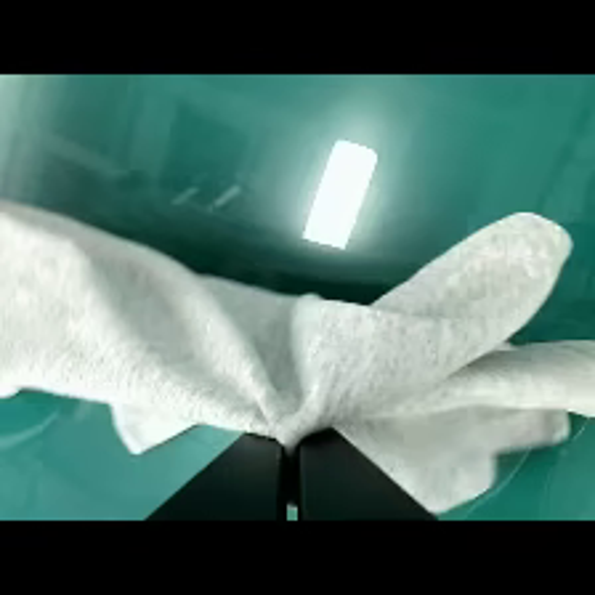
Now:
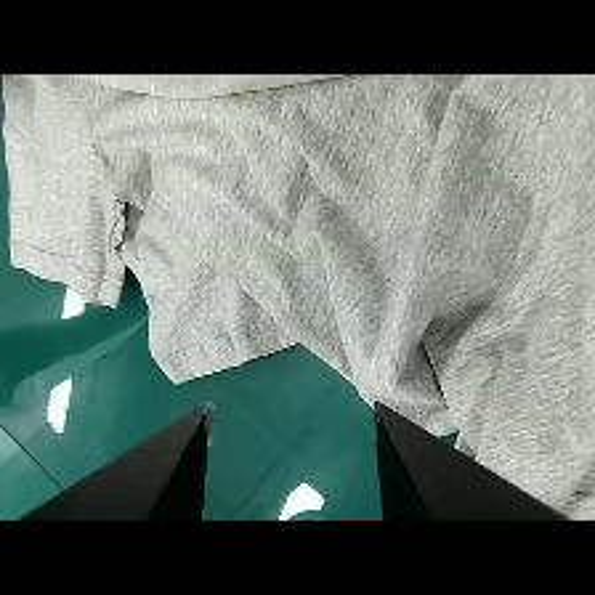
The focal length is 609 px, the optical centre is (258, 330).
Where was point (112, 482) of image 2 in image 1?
on the gripper
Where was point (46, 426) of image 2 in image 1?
out of view
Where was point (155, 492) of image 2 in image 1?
on the gripper
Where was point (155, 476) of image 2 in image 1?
on the gripper
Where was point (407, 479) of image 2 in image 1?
on the gripper
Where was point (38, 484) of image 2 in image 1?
out of view
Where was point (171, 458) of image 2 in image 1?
on the gripper
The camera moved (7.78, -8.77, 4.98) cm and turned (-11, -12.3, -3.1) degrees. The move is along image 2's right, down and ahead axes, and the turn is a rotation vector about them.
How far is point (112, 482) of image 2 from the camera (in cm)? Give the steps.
Match in image 1: it moves with the camera, so can't triangulate
Depth ≈ 11.9 cm
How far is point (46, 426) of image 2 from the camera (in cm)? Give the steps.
Match in image 1: out of view, so can't triangulate
Depth ≈ 61.1 cm
